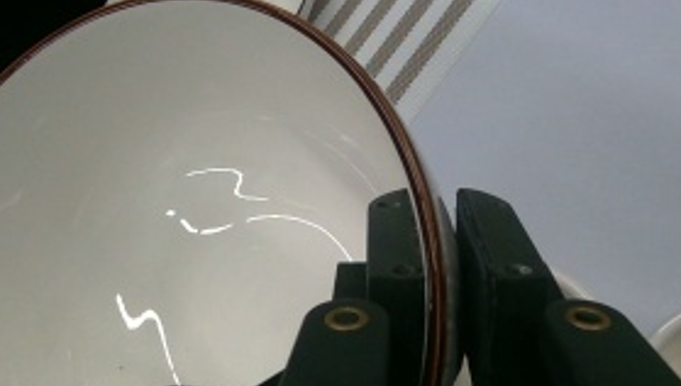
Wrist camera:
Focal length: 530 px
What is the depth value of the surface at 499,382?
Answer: approximately 2.9 in
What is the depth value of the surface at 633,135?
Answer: approximately 8.6 in
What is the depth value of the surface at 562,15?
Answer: approximately 10.0 in
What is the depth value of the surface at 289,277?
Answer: approximately 7.0 in
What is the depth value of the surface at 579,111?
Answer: approximately 9.2 in
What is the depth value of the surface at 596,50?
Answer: approximately 9.4 in
